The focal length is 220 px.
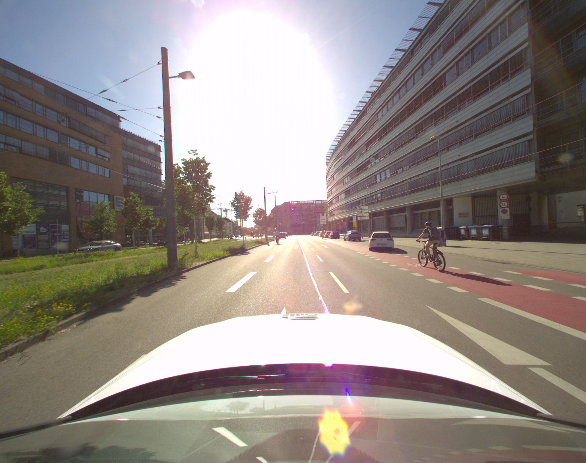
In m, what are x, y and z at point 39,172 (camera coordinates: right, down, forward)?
(-37.31, -8.24, 31.75)

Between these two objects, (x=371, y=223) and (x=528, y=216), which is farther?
(x=371, y=223)

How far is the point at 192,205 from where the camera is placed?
13.1 m

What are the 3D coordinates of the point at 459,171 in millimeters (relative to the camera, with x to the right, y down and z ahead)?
(15805, -5628, 21290)

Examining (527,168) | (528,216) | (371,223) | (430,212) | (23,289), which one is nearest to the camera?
(23,289)

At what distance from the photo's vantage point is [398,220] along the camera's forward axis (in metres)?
33.3

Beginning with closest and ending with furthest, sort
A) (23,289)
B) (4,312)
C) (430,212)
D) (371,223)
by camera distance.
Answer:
1. (4,312)
2. (23,289)
3. (430,212)
4. (371,223)

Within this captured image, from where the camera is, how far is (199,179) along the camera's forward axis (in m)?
12.7

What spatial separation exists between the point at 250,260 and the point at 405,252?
9.78 meters

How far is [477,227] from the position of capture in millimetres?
19422

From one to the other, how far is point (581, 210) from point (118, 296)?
52.6 meters

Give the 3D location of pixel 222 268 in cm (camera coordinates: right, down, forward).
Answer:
(-329, 167, 970)

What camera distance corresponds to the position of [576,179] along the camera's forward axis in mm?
16378

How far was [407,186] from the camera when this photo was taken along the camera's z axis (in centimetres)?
2918

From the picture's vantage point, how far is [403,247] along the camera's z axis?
18.0 metres

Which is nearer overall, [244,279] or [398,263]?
[244,279]

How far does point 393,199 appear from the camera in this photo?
3229cm

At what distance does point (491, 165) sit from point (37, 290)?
27.1 m

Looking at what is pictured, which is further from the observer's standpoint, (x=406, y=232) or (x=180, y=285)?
(x=406, y=232)

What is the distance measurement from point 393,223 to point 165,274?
110 feet

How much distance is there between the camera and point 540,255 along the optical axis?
33.4 feet

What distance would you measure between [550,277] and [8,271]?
23483 millimetres

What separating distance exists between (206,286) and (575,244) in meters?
19.8
